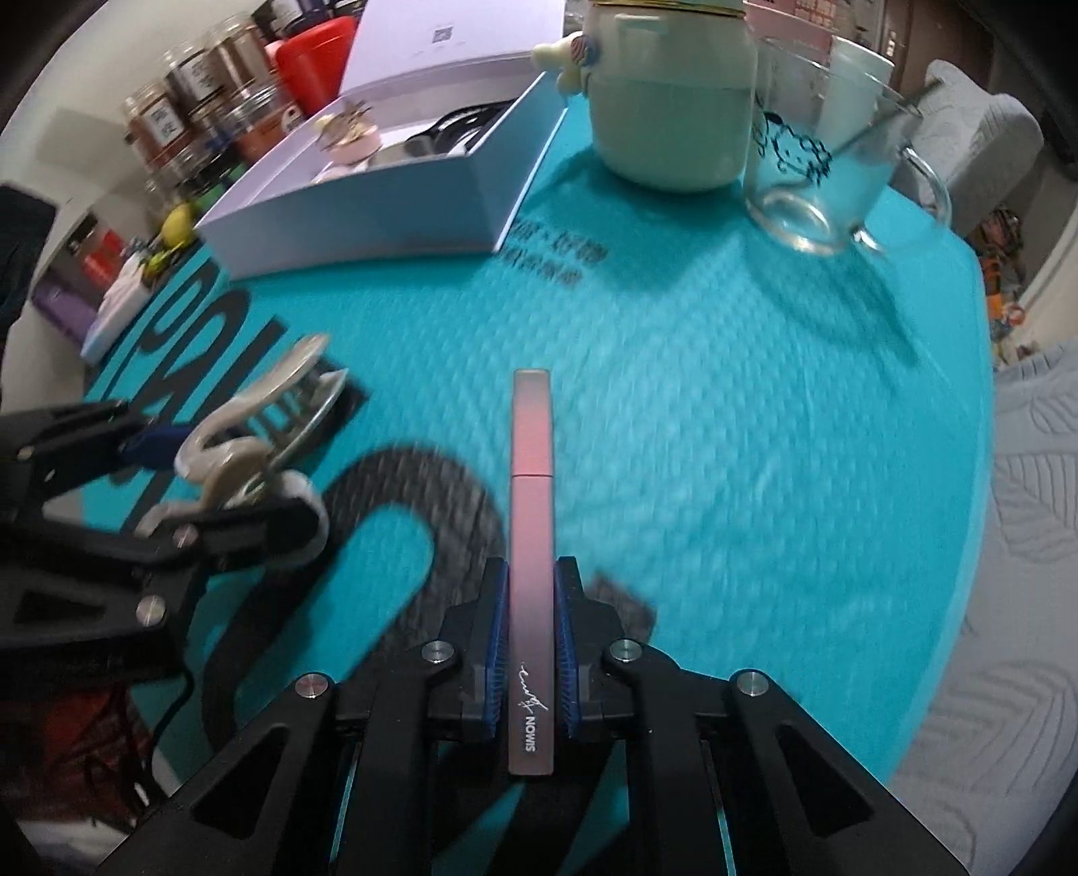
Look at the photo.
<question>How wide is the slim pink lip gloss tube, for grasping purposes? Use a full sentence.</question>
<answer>To grasp the slim pink lip gloss tube, the gripper must open about 0.5 inches.</answer>
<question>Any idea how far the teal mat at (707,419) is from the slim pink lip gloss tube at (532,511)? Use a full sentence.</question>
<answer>The Euclidean distance from the teal mat to the slim pink lip gloss tube measures 2.9 inches.</answer>
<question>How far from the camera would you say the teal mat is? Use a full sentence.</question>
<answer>The scene depth at the teal mat is 5.6 inches.</answer>
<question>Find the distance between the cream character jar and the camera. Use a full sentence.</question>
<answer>The depth of the cream character jar is 5.6 inches.</answer>
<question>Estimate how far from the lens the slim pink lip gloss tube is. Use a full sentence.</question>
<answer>The distance from the camera to the slim pink lip gloss tube is 4.7 inches.</answer>
